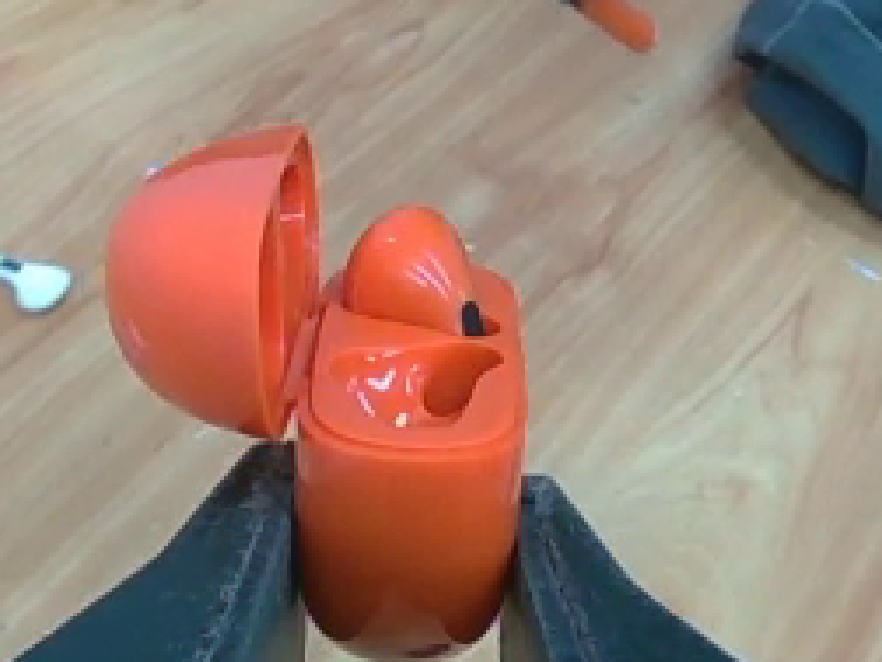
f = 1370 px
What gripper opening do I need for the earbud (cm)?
1.2cm
